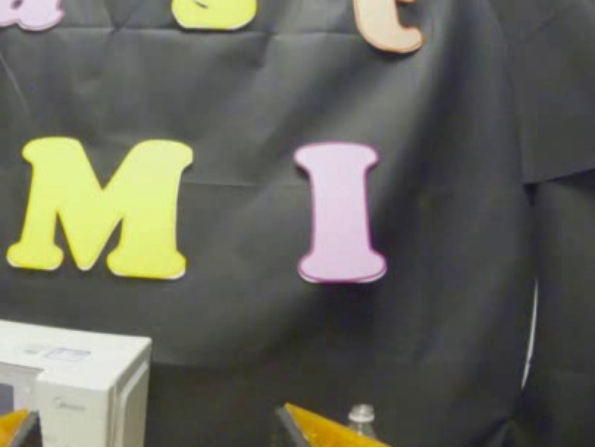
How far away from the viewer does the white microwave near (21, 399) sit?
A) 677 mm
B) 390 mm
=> B) 390 mm
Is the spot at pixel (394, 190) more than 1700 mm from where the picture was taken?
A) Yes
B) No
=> B) No
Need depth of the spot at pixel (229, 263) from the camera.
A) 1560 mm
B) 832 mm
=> B) 832 mm
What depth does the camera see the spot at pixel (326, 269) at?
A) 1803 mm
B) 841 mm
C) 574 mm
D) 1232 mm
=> B) 841 mm
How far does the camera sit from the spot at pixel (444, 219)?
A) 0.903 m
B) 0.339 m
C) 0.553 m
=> A) 0.903 m
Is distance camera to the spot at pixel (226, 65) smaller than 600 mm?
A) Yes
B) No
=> B) No
